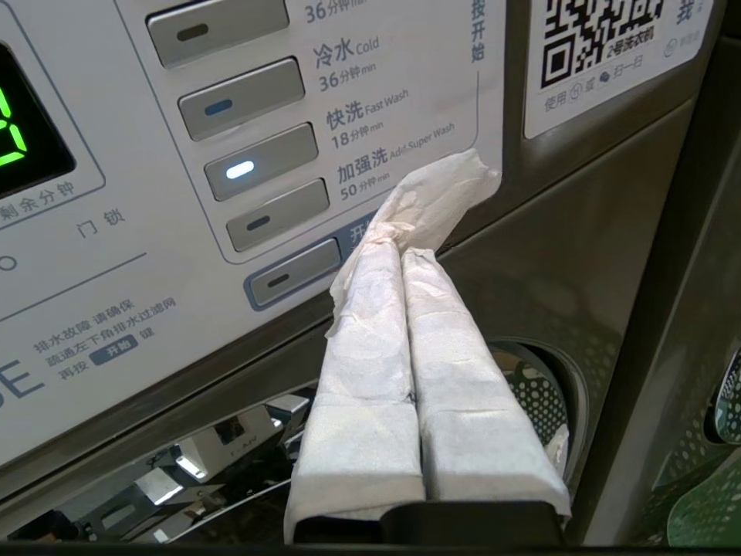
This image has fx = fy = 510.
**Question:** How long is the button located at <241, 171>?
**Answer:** 2.7 cm

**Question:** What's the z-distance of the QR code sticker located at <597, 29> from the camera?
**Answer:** 17.2 cm

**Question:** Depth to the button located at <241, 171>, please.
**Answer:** 11.5 cm

